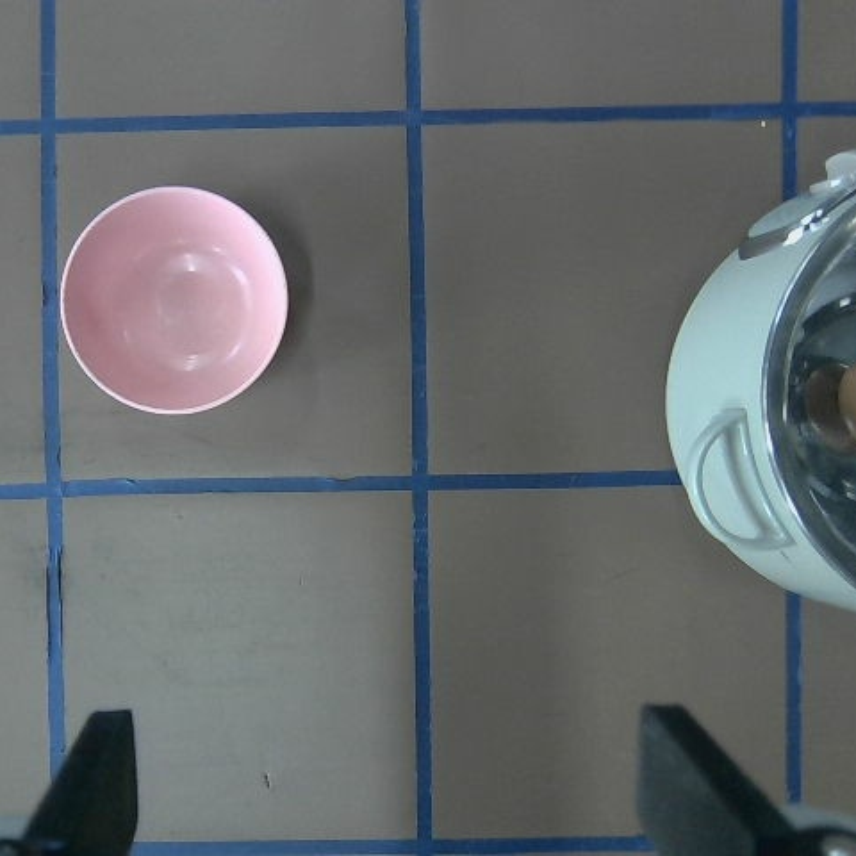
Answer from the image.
1. Compared with the jaws, is the pot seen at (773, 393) on the left or the right?
The answer is right.
2. How far forward is the pot, measured from the fingertips along where the gripper points?
Approximately 24.7 cm.
